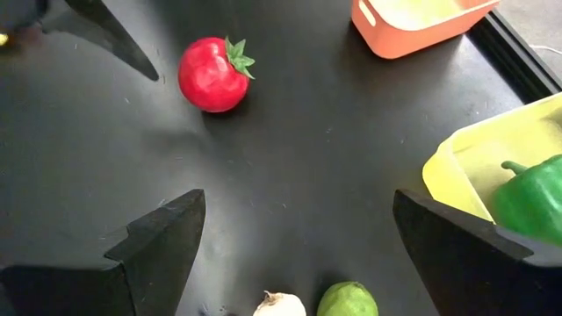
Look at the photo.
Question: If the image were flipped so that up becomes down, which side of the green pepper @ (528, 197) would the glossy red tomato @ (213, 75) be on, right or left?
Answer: left

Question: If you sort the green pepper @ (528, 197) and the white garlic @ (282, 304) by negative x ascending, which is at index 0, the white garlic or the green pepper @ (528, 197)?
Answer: the green pepper

